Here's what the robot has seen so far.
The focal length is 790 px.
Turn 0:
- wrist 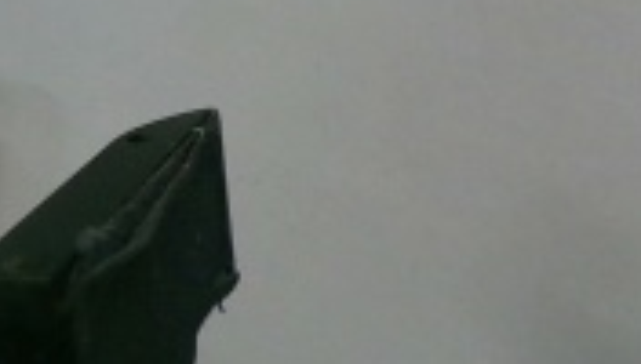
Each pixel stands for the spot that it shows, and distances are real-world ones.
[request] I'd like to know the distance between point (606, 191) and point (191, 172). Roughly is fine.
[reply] ~9 cm
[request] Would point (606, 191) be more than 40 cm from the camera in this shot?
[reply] no
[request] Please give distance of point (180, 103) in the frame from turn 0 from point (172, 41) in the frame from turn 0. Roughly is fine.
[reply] ~2 cm
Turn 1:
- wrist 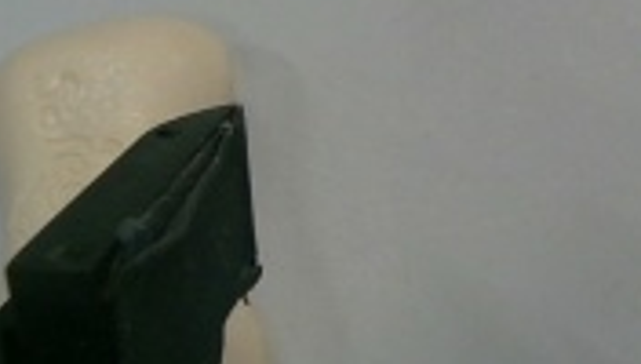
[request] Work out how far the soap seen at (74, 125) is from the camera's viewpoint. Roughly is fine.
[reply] ~16 cm
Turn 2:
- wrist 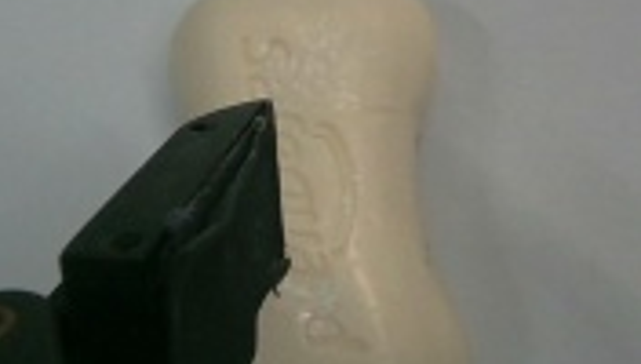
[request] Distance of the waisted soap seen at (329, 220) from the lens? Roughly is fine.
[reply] ~13 cm
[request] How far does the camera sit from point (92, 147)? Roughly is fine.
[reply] ~18 cm
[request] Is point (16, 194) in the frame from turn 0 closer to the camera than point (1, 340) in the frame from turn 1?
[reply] no
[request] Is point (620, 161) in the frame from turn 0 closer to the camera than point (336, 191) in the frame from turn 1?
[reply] yes
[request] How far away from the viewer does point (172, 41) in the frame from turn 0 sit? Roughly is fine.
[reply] ~19 cm
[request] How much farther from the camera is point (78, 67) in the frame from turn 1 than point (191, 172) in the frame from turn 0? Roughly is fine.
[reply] 8 cm
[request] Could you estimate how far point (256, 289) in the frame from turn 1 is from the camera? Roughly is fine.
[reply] ~17 cm
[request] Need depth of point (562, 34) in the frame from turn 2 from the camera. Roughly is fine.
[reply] ~17 cm
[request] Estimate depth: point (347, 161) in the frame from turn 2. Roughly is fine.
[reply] ~14 cm
